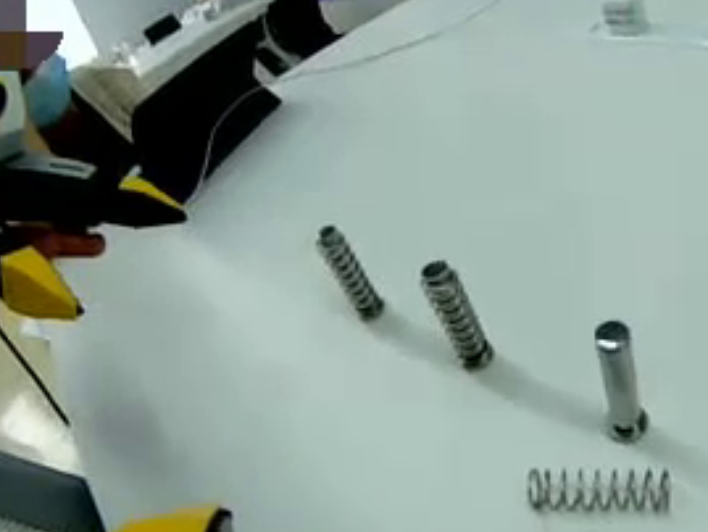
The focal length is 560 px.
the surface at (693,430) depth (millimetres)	173
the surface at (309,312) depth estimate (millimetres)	338
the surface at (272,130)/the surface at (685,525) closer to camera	surface at (685,525)
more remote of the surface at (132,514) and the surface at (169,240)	surface at (169,240)
